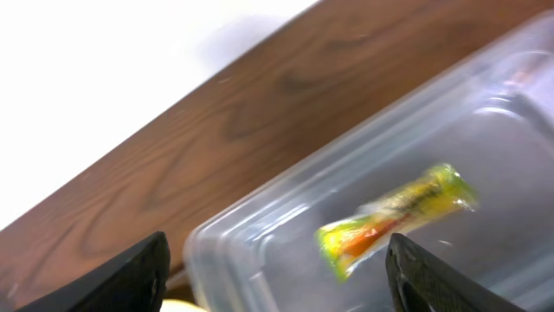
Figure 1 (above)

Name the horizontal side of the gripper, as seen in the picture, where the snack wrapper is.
right

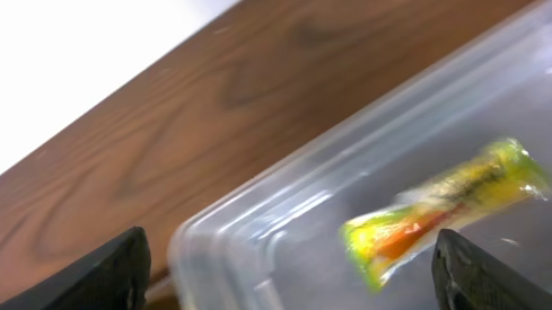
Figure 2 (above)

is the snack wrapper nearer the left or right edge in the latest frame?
right

